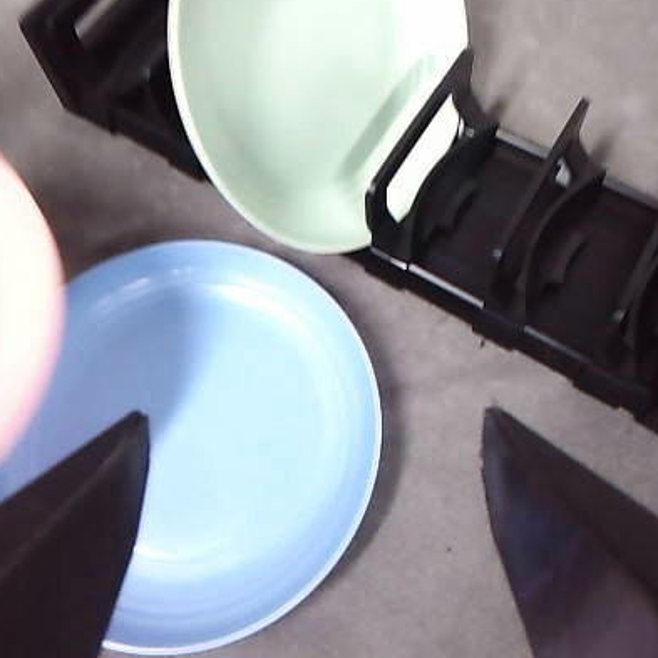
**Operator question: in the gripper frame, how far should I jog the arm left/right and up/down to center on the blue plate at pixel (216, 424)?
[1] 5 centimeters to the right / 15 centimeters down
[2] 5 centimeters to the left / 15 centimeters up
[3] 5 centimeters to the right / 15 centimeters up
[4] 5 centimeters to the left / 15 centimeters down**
[4] 5 centimeters to the left / 15 centimeters down

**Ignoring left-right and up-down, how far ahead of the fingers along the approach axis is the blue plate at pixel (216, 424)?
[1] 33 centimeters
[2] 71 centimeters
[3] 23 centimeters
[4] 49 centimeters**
[3] 23 centimeters

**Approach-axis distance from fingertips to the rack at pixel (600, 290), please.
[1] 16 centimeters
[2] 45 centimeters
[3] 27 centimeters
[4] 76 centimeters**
[3] 27 centimeters

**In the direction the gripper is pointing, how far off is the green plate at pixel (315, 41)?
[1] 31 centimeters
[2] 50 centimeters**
[1] 31 centimeters

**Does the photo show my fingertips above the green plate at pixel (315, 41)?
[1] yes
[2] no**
[2] no

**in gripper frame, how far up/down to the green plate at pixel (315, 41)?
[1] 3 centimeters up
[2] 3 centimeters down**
[1] 3 centimeters up

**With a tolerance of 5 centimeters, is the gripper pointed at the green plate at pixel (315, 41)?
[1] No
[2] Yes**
[2] Yes

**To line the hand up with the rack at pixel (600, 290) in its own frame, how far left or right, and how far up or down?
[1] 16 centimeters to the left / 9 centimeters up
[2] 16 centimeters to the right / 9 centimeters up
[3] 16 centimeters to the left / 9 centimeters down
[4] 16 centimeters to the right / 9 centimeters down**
[4] 16 centimeters to the right / 9 centimeters down

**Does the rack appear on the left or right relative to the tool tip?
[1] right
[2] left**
[1] right

